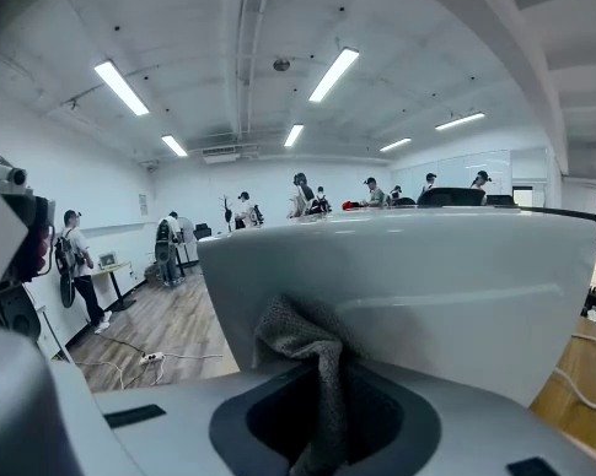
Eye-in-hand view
Can you tell how far the spot at pixel (278, 237) is from the camera? [centimeters]
Roughly 10 centimetres.
The grey cloth at (331, 394) is how far from the camera? [centimeters]
Roughly 8 centimetres.
Of the spot at pixel (495, 172) and the spot at pixel (272, 193), which lies nearer to the camera?
The spot at pixel (495, 172).
How far do you reckon the grey cloth at (331, 394) is from the spot at pixel (219, 331)? [centimeters]
Roughly 207 centimetres.
Depth of the spot at pixel (211, 112) from the viewer? [centimeters]
Roughly 349 centimetres.
